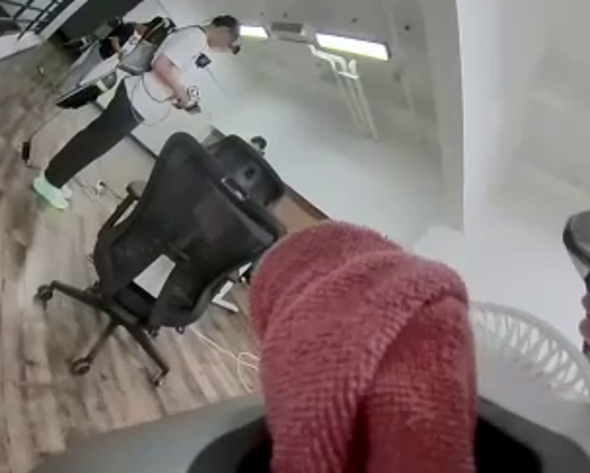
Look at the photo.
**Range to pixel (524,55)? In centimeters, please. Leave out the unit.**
142.8

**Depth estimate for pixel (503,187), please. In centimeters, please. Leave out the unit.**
265.1

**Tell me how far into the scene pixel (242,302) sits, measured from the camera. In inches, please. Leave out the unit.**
125.3

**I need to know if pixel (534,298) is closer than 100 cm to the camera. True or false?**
false

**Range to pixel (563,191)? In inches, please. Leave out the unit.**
83.3

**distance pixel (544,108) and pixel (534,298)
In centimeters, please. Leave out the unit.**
184.3

